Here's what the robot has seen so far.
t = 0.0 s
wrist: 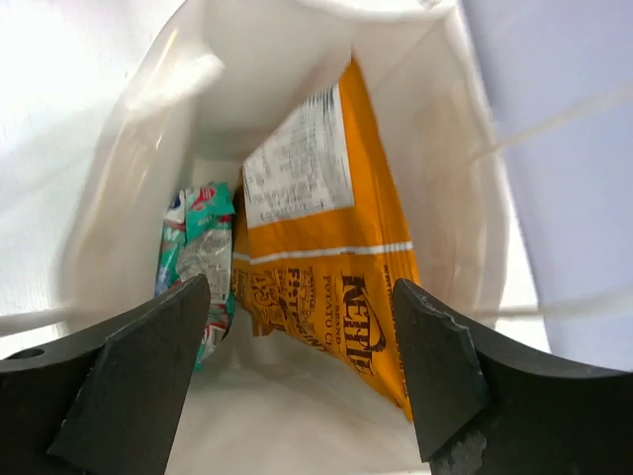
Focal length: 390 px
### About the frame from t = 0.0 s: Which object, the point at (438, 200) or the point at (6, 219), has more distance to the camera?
the point at (438, 200)

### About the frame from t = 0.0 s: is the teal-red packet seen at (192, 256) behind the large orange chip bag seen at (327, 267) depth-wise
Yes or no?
yes

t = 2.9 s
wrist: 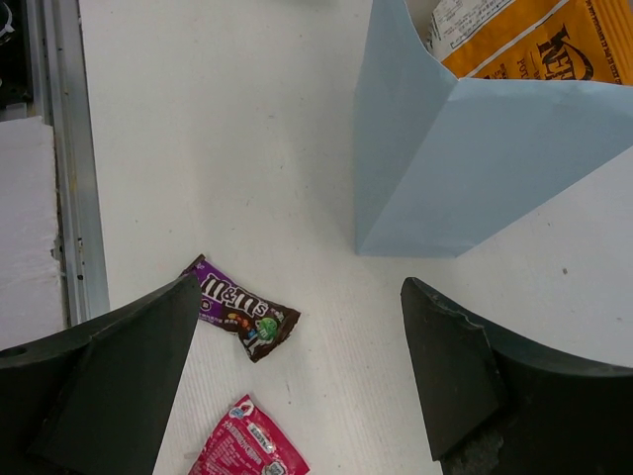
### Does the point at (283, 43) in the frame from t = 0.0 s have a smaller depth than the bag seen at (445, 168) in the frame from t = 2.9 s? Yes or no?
no

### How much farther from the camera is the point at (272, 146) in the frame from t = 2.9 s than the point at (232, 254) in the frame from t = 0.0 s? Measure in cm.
13.0cm

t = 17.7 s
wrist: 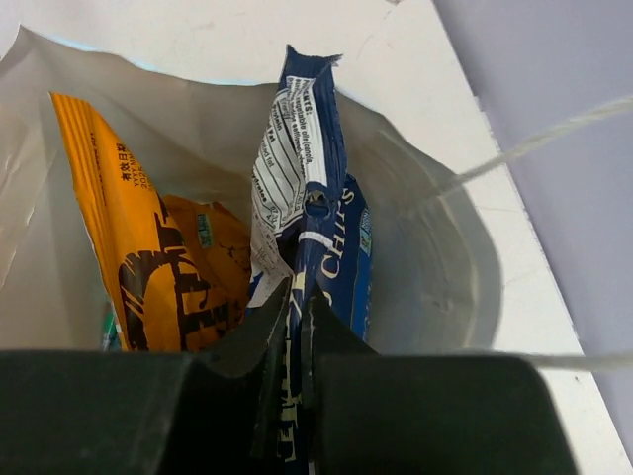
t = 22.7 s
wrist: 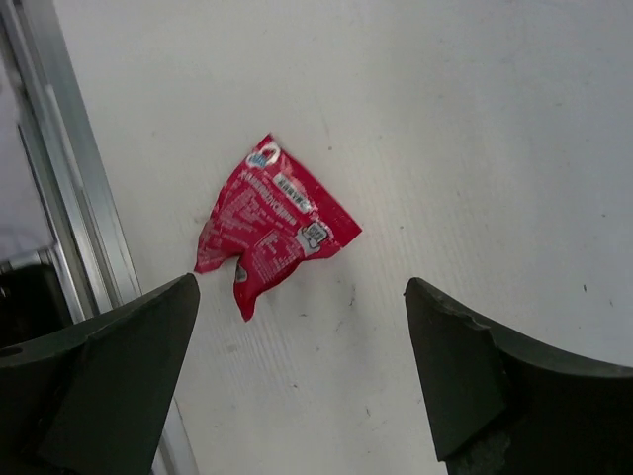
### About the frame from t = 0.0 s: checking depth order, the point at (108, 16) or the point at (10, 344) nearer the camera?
the point at (10, 344)

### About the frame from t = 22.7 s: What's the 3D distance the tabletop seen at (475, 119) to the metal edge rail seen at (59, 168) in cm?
29.1cm

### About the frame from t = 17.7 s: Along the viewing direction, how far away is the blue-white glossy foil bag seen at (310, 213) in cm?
13.0cm

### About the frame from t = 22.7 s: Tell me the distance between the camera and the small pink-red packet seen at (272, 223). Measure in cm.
25.2cm

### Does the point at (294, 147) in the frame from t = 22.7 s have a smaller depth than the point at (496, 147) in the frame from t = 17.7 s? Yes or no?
yes

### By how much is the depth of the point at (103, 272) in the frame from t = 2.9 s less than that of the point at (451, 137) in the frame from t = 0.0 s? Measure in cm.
9.7cm

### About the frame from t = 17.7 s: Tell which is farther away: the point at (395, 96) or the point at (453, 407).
the point at (395, 96)

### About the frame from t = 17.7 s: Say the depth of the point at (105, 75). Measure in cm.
16.6cm

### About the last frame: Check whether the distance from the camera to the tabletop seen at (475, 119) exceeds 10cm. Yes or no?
yes

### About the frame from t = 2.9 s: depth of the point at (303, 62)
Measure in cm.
48.2cm

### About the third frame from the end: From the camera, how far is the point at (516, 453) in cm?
7.0cm

